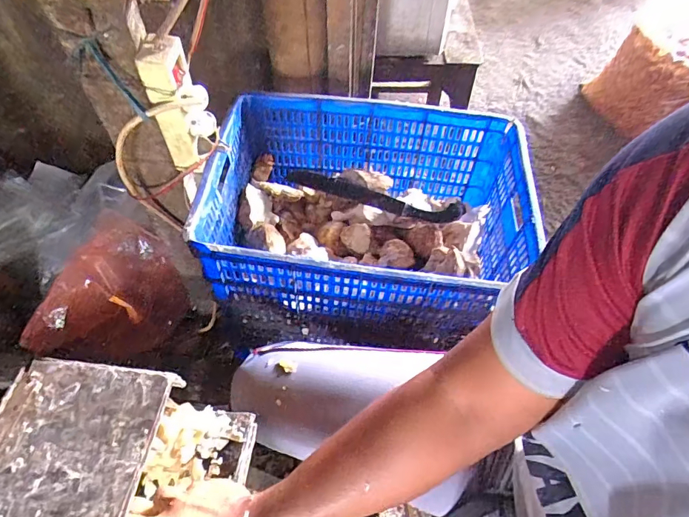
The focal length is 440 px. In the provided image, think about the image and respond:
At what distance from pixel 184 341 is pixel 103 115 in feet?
2.458

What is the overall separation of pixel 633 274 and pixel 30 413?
1.769 feet

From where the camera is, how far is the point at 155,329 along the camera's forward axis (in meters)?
1.180

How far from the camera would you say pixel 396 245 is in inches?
39.35

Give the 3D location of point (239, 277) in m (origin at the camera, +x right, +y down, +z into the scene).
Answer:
(-0.190, 0.034, 0.796)

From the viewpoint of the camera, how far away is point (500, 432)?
1.262ft

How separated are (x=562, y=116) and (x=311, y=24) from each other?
1285mm

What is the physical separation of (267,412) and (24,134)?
128.4 cm

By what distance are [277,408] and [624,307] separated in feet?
1.413

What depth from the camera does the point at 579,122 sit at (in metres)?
1.712

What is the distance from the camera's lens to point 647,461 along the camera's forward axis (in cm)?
28.7

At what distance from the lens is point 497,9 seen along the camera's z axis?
198.1 cm

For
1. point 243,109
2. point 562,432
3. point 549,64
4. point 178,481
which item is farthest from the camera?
point 549,64

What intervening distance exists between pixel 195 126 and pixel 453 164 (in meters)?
0.627

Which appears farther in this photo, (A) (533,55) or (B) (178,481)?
(A) (533,55)

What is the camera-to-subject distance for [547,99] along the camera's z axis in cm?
180.5

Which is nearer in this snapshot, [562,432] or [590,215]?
[590,215]

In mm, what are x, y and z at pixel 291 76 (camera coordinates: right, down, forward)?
(-129, -444, 1073)

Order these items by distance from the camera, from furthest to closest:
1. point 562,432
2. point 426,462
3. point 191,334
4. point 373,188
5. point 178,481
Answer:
1. point 191,334
2. point 373,188
3. point 178,481
4. point 426,462
5. point 562,432

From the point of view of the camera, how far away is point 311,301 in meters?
0.836

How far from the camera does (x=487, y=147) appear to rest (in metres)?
0.966

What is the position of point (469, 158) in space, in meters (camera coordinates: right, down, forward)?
(0.284, -0.229, 1.000)

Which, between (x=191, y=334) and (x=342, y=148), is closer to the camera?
(x=342, y=148)
